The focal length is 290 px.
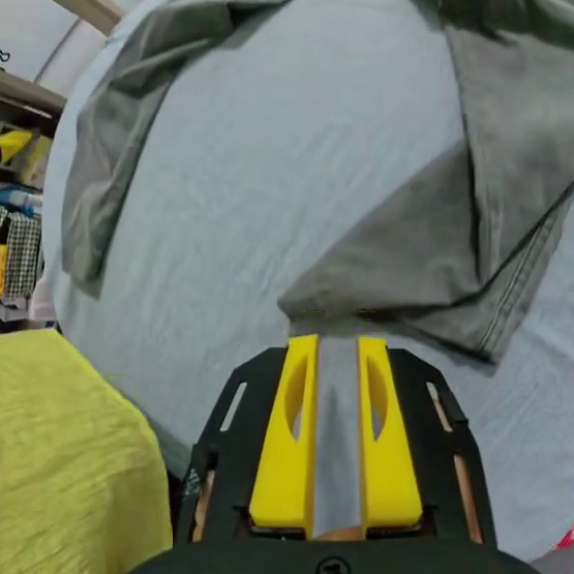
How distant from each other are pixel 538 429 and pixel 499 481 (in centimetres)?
9.3

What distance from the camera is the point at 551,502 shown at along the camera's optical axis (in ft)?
0.72

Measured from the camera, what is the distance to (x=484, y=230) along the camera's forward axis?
293mm

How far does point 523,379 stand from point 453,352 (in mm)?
105

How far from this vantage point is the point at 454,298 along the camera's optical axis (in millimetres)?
307

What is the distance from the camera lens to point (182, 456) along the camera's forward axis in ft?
1.46

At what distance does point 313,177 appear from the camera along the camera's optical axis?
38.3 cm

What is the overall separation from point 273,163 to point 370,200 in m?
0.15

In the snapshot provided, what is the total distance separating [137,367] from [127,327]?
0.07m

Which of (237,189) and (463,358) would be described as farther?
(237,189)

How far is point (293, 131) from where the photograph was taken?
397 mm

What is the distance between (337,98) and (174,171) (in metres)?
0.28

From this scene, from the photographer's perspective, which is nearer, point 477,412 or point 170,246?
point 477,412

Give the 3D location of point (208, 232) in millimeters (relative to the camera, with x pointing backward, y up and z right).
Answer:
(-438, 84, -118)

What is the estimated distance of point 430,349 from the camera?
31.6 centimetres

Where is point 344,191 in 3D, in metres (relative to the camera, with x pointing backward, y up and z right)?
(-0.367, 0.125, 0.071)

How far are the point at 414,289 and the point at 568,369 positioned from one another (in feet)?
0.79

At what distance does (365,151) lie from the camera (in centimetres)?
36.1

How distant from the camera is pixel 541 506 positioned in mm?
225

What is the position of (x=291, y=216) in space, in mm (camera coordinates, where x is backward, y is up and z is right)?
(-392, 94, 4)

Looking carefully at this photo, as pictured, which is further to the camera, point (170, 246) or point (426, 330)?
point (170, 246)
